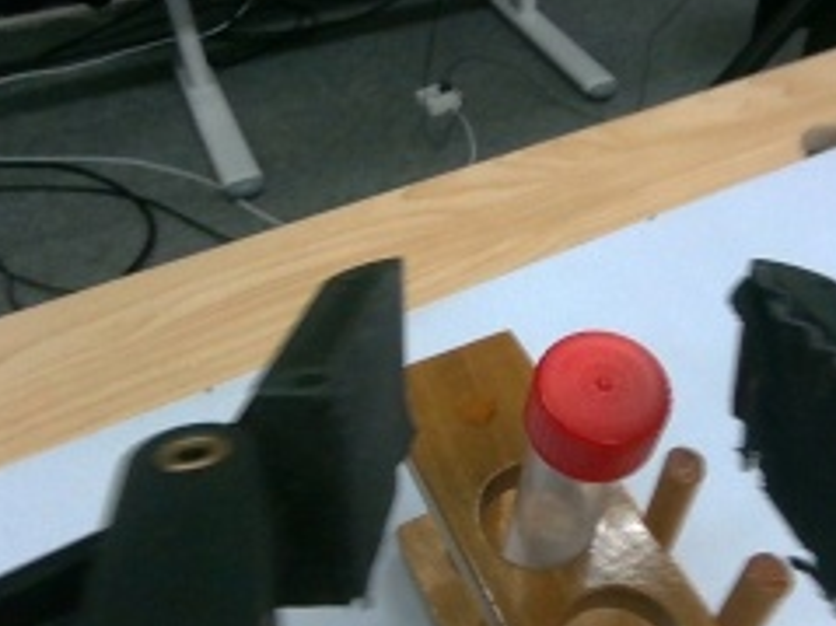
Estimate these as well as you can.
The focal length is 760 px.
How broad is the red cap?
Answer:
2.0 cm
